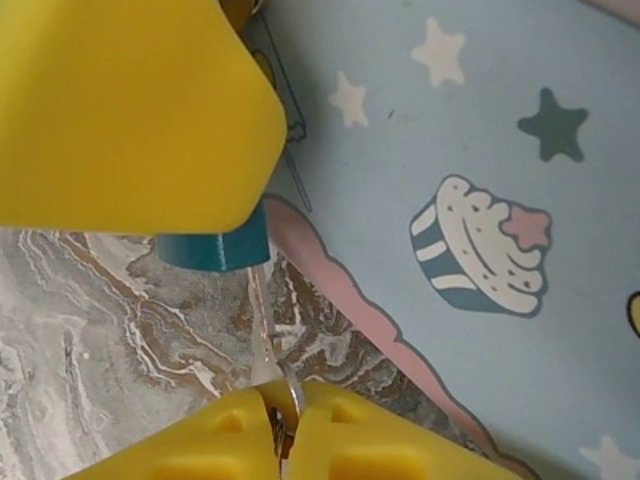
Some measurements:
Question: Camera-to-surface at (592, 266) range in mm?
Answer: 67

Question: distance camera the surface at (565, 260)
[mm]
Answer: 68

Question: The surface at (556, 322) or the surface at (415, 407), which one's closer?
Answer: surface at (556, 322)

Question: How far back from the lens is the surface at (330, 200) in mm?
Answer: 90

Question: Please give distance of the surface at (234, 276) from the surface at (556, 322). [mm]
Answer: 104

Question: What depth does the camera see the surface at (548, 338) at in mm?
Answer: 75

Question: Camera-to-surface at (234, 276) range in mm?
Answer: 165

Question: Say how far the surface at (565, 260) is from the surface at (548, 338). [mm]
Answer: 11

